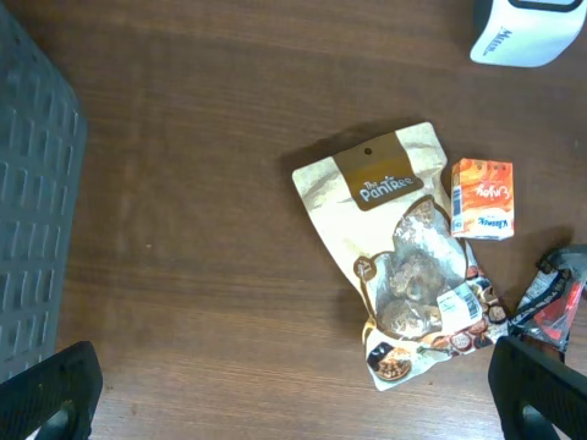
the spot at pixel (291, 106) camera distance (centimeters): 41.2
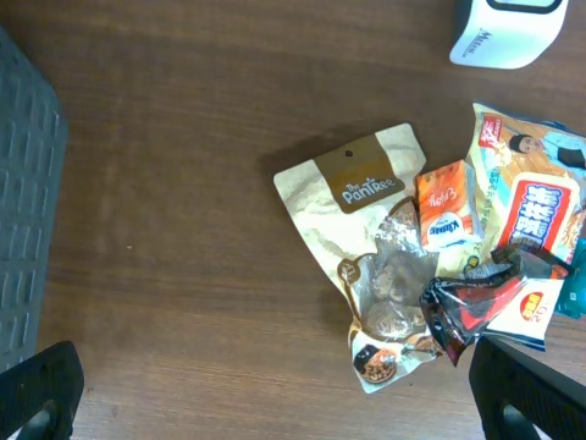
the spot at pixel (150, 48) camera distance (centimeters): 40.9
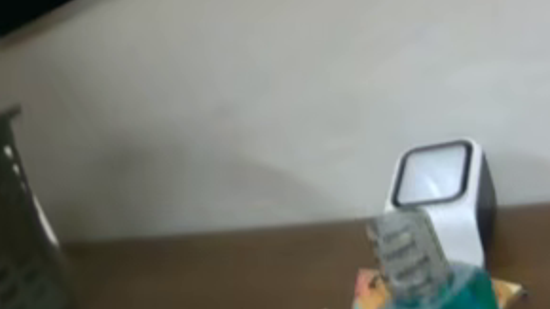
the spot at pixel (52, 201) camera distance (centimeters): 109.6
